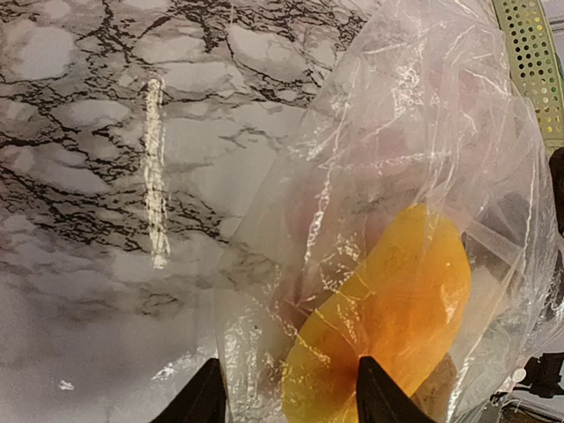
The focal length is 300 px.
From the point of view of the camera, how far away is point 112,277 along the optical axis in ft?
0.287

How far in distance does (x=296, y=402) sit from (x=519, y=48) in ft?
1.760

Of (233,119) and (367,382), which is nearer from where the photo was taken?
(367,382)

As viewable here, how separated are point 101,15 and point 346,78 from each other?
117mm

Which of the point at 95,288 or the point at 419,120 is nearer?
the point at 95,288

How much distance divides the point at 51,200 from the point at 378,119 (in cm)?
15.1

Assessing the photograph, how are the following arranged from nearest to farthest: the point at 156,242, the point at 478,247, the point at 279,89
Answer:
1. the point at 156,242
2. the point at 279,89
3. the point at 478,247

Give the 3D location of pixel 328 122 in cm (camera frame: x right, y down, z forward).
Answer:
(1.9, -4.5, 13.5)

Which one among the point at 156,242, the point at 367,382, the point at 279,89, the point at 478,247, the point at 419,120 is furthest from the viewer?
the point at 478,247

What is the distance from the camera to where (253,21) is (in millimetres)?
109

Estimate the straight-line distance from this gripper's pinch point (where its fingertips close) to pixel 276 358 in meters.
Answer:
0.021

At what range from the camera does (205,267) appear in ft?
0.351

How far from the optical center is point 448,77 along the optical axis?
0.623 ft

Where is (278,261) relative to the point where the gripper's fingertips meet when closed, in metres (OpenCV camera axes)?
(-0.005, -0.035, 0.029)

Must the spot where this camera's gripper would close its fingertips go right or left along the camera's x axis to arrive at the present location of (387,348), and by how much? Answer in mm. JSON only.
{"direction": "right", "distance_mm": 33}

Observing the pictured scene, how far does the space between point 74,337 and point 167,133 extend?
0.080m

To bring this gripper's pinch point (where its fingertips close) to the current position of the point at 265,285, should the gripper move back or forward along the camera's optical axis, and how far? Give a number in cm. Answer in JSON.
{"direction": "forward", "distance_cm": 2.6}

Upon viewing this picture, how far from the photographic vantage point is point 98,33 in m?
0.076

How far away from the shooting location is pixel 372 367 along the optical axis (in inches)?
3.17

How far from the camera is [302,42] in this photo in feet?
0.407

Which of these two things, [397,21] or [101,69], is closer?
[101,69]

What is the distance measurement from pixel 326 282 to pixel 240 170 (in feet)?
0.194

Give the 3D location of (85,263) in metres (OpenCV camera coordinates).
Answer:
(-0.067, 0.015, 0.082)

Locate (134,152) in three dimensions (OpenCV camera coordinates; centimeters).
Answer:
(-5.2, -2.2, 9.0)

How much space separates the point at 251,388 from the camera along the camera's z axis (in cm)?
11.0

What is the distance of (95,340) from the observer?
8.4cm

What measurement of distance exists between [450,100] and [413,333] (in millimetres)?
175
